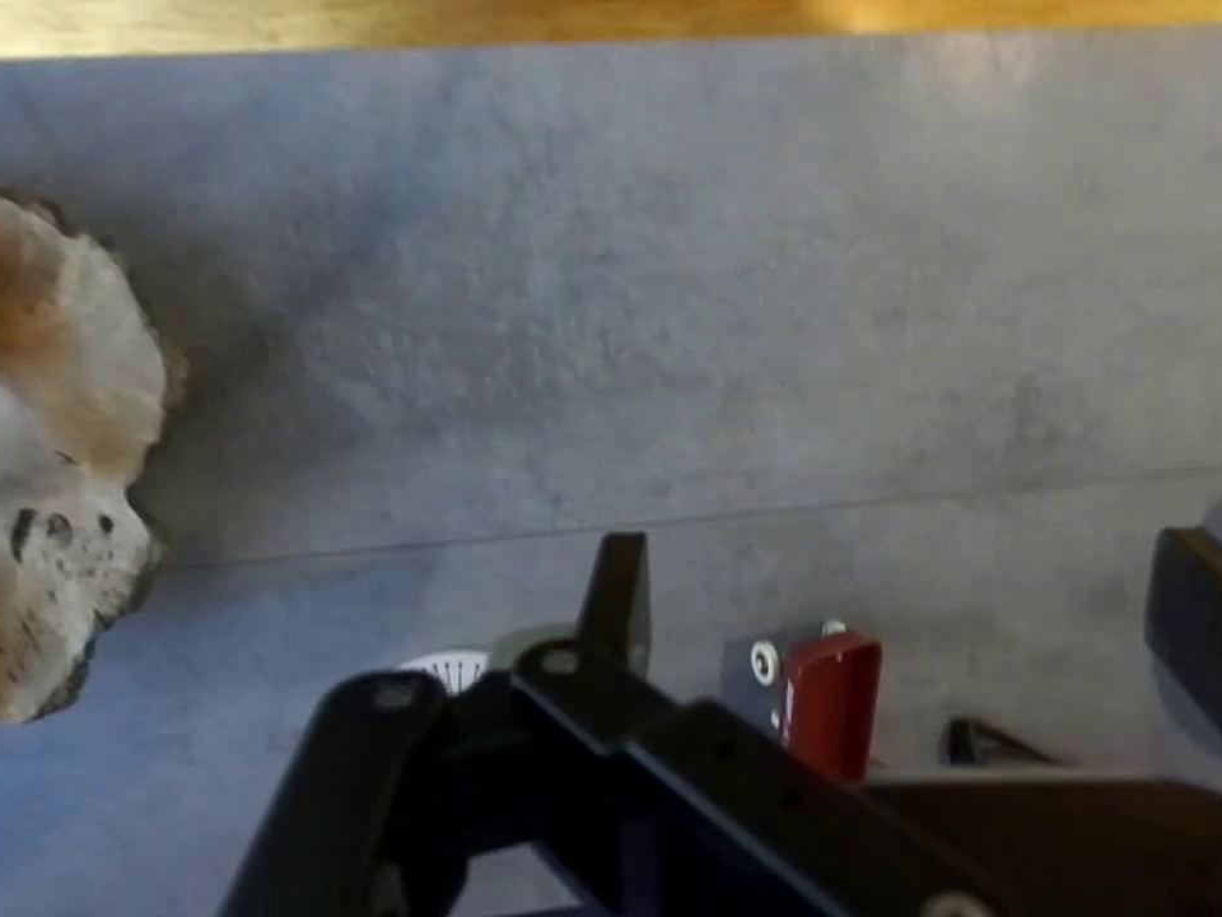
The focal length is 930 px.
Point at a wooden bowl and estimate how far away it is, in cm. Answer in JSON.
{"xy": [61, 369], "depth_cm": 38.3}
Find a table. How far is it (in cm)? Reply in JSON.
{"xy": [730, 319], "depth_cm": 44.3}
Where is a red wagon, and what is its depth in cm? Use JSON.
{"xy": [831, 708], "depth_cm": 45.1}
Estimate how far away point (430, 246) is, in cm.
41.7
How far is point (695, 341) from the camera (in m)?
0.45
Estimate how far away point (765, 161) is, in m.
0.42
